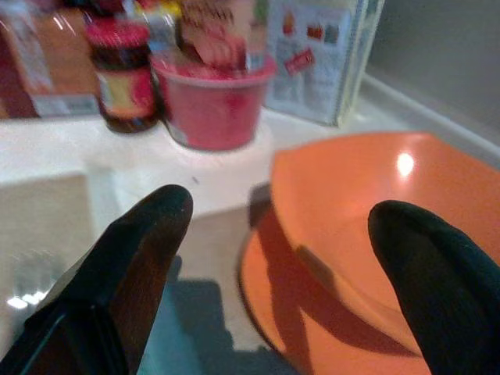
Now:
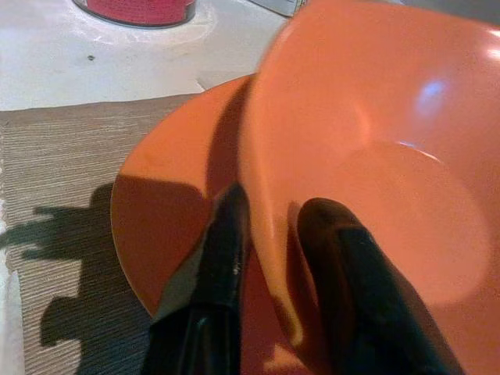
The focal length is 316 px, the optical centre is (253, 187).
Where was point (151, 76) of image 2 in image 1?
[235, 189]
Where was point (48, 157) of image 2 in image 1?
[183, 253]
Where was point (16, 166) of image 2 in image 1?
hidden
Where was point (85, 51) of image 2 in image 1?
[189, 176]
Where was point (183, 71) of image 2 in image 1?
[256, 181]
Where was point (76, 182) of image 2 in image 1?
[204, 269]
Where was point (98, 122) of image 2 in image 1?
[208, 226]
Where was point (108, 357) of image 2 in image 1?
out of view
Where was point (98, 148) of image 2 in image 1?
[212, 244]
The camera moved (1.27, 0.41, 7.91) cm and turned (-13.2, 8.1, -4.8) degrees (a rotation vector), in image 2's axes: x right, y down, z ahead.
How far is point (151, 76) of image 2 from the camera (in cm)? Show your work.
In image 1: (235, 189)
Lens distortion: small
Corrected for the turn = (235, 189) rotated by (13.2, -8.1, 4.8) degrees = (191, 111)
Disparity in x = 191 - 151 = 40 px
Pixels from centre = 191 - 253 = -62 px
Depth = (focal length * move right - pixels from centre * move ahead) / disparity = (316 * 1.27 - (-62) * 7.91) / 40 = (401.32 - (-490.42)) / 40 = 891.74 / 40 = 22.3 cm
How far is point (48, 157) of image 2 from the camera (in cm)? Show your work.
In image 1: (183, 253)
Lens distortion: small
Corrected for the turn = (183, 253) rotated by (13.2, -8.1, 4.8) degrees = (134, 172)
Disparity in x = 134 - 48 = 86 px
Pixels from centre = 134 - 253 = -119 px
Depth = (focal length * move right - pixels from centre * move ahead) / disparity = (316 * 1.27 - (-119) * 7.91) / 86 = (401.32 - (-941.29)) / 86 = 1342.61 / 86 = 15.6 cm
